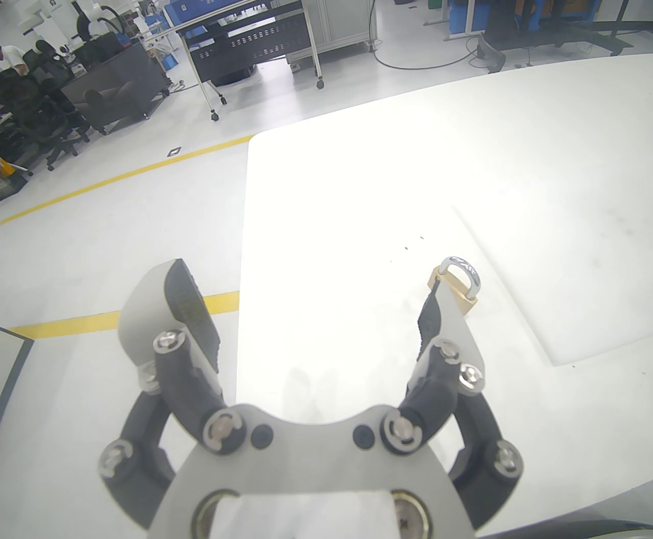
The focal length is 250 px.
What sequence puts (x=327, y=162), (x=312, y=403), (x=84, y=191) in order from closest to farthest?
(x=312, y=403)
(x=327, y=162)
(x=84, y=191)

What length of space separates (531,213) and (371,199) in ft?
0.60

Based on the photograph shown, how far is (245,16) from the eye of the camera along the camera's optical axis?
2.00m

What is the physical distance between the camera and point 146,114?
303.7 centimetres

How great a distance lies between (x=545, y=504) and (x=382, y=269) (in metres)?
0.23

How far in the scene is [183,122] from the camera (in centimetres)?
263.1

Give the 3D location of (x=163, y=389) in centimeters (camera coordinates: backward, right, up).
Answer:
(-6.9, -4.5, -3.5)

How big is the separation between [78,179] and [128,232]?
5.333 feet

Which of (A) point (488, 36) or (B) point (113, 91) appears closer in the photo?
(A) point (488, 36)

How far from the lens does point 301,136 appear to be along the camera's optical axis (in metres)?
0.45

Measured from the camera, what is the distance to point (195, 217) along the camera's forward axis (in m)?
1.60

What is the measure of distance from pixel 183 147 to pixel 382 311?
2691 millimetres

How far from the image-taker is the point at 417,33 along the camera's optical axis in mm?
2664

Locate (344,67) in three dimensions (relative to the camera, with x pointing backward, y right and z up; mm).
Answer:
(-2492, 285, 2131)

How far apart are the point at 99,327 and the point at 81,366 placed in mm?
205

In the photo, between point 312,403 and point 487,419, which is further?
point 312,403

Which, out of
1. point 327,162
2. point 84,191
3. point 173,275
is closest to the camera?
point 173,275

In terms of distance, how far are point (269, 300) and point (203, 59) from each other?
287.6 cm

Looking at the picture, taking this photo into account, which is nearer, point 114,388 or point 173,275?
point 173,275

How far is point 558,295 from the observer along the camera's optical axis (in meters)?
0.21

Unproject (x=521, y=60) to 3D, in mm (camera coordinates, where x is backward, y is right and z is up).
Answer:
(-1792, 1672, 1703)

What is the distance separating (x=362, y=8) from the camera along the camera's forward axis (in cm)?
231.4

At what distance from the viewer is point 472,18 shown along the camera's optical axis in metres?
2.22
